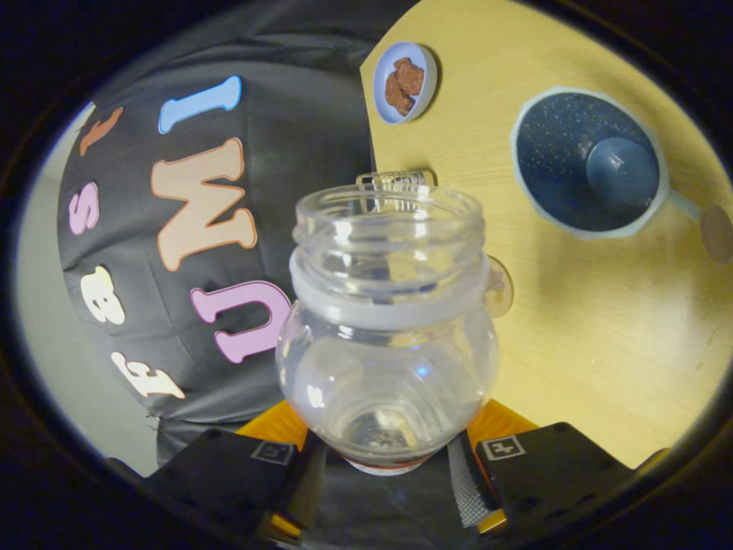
Q1. Which is closest to the camera between the point at (347, 433) and the point at (505, 221)?
A1. the point at (347, 433)

Q2. What's farther from the viewpoint: the point at (509, 211) or the point at (261, 152)?
A2. the point at (261, 152)

Q3. At what distance from the camera does the point at (273, 187) appear? Round it.
A3. 61 cm

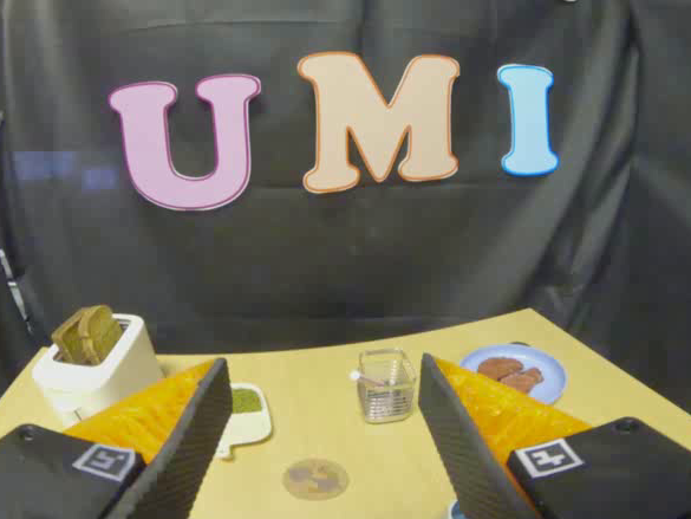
Q4. Which is closest to the camera between the point at (325, 27) and the point at (45, 370)?
A4. the point at (45, 370)

Q5. What's farther from the viewpoint: the point at (549, 71) or the point at (132, 377)?
A5. the point at (549, 71)

Q6. At what distance from the camera does the point at (497, 51) appear? Round it.
A6. 74 cm

